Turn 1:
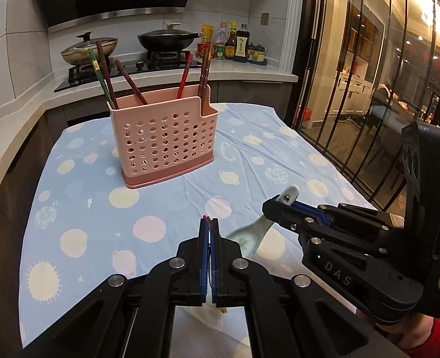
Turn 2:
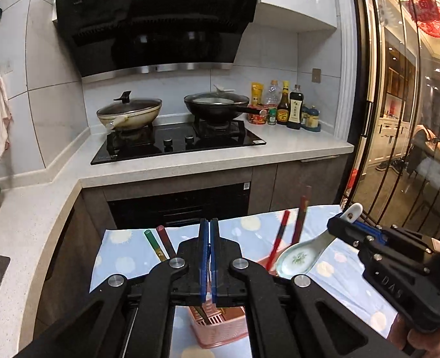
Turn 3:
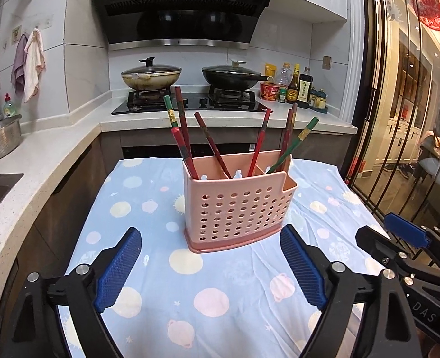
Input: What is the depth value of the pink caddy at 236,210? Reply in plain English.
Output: Its depth is about 28.2 cm.
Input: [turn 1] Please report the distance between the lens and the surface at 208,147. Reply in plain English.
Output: 38.6 cm or so.
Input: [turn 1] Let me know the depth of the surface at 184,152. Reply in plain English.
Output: I'd estimate 34.3 cm.
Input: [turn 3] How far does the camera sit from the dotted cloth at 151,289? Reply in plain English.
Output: Close to 24.4 cm.
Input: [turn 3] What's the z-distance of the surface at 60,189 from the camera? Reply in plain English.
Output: The depth is 39.2 cm.
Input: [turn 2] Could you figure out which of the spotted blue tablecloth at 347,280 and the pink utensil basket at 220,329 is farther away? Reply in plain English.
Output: The more distant is the spotted blue tablecloth.
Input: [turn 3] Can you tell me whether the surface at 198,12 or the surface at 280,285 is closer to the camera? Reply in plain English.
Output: The closer one is the surface at 280,285.
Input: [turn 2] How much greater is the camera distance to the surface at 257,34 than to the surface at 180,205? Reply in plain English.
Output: Roughly 25.1 cm farther from the camera.
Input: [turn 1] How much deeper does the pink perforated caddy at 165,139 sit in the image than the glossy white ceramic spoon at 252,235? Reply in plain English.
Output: By about 13.1 cm.
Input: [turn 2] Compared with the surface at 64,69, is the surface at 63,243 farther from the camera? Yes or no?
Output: no
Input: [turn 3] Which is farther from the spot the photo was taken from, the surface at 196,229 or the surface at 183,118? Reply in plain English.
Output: It would be the surface at 196,229.
